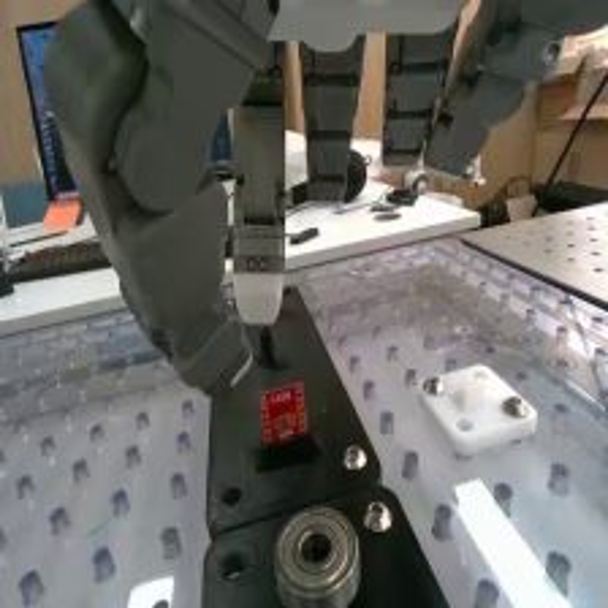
How far from the camera would you say the metal cylinder at (316, 555) is? A rough figure will do. Reply in plain English.
=> Relative to the camera, the metal cylinder at (316, 555) sits at a depth of 11 cm.
At what distance from the camera does the white block at (479, 408) appear? A rough figure will do. Reply in plain English.
=> The white block at (479, 408) is at a depth of 17 cm.
If you measured straight from the white block at (479, 408) to the small red pcb board at (283, 413) with a ruler, what would you get? A rough figure will do. Reply in plain English.
=> Between the white block at (479, 408) and the small red pcb board at (283, 413), the distance is 9 cm.
ok so the surface at (579, 177) and the black plate at (332, 473), which one is further away from the camera in this shot
Reply in plain English.
=> Of the surface at (579, 177) and the black plate at (332, 473), the more remote from the camera is the surface at (579, 177).
